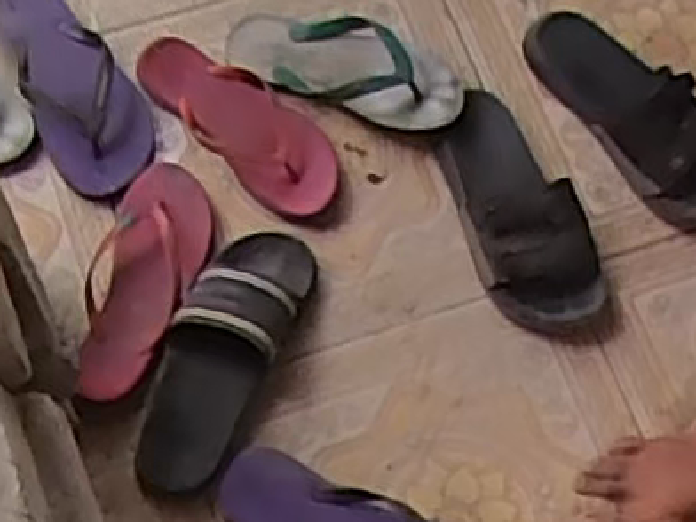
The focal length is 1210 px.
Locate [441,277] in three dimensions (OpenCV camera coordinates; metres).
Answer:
(0.090, 0.016, 1.176)

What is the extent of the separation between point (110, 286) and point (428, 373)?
0.321m

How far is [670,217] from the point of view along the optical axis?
1207 mm

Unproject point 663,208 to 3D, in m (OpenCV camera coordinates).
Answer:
(0.309, -0.051, 1.200)

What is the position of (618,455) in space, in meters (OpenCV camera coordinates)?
(0.232, 0.167, 1.042)

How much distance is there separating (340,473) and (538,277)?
0.862ft

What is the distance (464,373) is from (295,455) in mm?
177

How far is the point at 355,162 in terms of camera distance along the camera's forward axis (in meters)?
1.228

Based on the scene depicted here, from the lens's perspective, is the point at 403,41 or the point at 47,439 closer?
the point at 47,439

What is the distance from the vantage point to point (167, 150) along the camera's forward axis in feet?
4.003

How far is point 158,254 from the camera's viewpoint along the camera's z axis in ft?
3.784

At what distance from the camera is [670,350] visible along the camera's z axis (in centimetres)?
116.7

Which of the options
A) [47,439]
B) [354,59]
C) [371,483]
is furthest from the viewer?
[354,59]

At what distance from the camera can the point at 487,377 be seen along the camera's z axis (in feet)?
3.762

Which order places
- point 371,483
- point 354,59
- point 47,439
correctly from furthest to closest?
1. point 354,59
2. point 371,483
3. point 47,439

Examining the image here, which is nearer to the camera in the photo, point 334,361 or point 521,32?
point 334,361

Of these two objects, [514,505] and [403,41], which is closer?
[514,505]

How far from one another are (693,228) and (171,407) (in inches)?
21.19

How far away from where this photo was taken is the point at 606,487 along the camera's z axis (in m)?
1.035

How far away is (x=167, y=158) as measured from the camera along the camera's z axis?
1.224 m

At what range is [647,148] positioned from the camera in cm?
119.2

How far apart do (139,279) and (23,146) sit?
195 mm

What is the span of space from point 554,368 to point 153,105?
47.9 centimetres
